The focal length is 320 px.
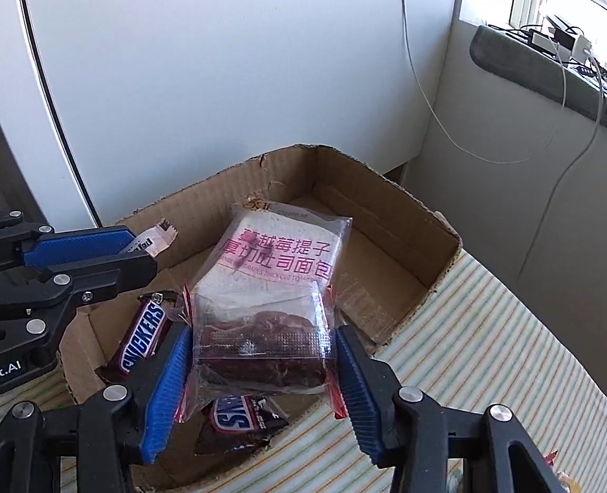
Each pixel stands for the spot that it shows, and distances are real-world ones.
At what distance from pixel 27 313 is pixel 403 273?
260mm

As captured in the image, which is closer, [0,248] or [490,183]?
[0,248]

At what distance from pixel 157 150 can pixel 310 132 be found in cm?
19.7

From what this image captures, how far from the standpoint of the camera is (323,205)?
0.31 m

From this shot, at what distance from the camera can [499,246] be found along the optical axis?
0.58 m

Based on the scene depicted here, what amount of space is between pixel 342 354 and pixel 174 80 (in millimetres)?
242

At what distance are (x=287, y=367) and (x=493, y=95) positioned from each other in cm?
58.9

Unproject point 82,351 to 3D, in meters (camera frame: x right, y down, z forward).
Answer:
(-0.138, 0.068, 0.163)

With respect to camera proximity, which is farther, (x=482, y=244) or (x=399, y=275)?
(x=482, y=244)

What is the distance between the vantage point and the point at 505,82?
430mm

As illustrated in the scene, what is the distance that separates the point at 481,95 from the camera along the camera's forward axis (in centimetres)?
48.1

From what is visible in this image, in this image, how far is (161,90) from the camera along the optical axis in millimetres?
223

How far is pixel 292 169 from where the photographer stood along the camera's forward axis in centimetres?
29.3

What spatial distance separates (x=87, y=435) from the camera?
51 millimetres

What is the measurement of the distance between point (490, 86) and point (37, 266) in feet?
2.12

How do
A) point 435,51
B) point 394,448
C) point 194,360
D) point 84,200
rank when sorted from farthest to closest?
point 435,51, point 84,200, point 194,360, point 394,448

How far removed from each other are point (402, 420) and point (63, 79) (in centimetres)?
26.5

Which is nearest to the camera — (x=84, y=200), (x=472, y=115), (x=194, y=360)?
(x=194, y=360)

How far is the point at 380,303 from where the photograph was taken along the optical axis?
24.6 centimetres

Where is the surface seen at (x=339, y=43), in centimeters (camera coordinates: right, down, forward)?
(4.9, -23.4, 32.2)

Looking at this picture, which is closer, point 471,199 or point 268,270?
point 268,270

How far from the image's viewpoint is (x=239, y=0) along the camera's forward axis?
0.21 m

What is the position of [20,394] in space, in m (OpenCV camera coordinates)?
(-0.207, 0.114, 0.153)
